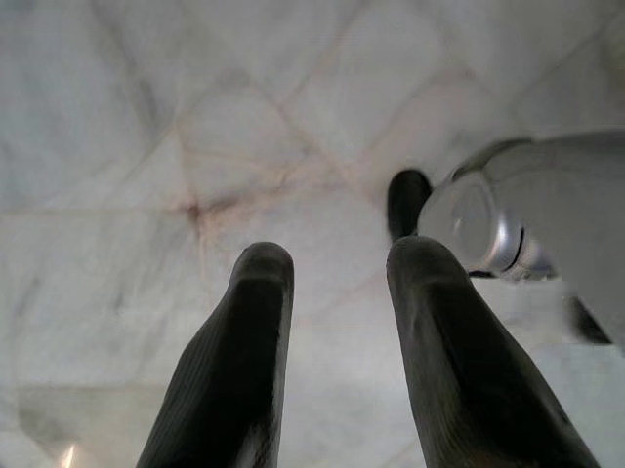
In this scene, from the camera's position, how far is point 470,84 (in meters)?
0.610

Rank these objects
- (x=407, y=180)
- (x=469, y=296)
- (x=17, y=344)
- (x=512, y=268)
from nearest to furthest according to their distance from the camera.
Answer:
(x=469, y=296)
(x=512, y=268)
(x=407, y=180)
(x=17, y=344)

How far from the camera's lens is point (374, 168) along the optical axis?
2.067ft

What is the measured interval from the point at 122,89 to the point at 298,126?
294 millimetres

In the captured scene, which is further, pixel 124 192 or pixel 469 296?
pixel 124 192

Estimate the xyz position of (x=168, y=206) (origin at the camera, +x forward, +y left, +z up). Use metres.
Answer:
(0.653, 0.243, 0.043)

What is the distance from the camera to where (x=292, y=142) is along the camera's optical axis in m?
0.639

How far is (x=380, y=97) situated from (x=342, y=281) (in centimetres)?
29.8

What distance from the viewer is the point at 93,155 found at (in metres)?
0.654

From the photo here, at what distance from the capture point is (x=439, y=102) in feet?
2.019

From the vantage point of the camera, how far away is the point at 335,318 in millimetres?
653

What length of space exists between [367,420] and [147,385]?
383mm

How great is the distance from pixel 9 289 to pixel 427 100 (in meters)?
0.777

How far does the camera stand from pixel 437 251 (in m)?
0.090

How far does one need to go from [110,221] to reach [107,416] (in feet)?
1.144

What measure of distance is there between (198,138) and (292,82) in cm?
17.8

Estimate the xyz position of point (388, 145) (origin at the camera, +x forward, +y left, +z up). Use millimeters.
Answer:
(626, -114, 137)

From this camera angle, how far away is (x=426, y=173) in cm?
62.3

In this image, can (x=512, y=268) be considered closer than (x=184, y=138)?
Yes

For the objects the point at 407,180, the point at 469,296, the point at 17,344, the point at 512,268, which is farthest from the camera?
the point at 17,344

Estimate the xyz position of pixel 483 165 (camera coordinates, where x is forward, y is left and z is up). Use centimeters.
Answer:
(27.7, -11.8, 4.7)

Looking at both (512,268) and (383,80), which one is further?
(383,80)

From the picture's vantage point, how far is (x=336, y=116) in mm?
631
